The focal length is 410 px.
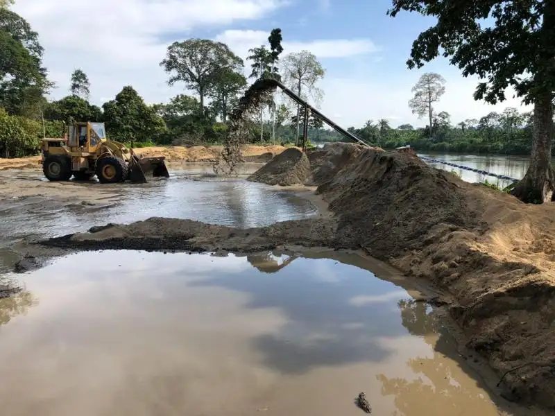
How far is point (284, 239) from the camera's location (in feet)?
26.9

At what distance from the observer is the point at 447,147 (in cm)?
5288

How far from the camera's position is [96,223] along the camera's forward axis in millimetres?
9875

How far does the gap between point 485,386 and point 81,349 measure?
12.4ft

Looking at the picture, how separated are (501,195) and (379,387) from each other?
6.72 m

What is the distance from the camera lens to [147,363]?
152 inches

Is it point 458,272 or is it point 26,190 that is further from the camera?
point 26,190

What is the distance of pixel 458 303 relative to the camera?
4945 mm

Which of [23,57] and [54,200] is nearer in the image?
[54,200]

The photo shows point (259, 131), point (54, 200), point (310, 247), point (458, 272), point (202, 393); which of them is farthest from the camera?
point (259, 131)

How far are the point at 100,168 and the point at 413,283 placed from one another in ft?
49.6

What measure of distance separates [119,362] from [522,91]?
29.2 ft

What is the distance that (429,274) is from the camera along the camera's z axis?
597 cm

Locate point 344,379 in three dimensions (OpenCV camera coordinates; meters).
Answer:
(0.59, 1.51, 3.63)

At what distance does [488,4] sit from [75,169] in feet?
53.3

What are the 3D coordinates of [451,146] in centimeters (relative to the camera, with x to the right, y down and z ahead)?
(2190, -774, 5212)

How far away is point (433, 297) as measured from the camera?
5.39 meters

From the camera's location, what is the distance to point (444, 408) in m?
3.29

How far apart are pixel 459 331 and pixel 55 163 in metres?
18.0

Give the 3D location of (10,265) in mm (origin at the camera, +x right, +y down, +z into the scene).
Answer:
(-4346, 932, 6738)

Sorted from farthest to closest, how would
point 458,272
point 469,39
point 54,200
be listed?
point 54,200 > point 469,39 > point 458,272

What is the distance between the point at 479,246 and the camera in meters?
5.71

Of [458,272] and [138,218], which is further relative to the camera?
[138,218]
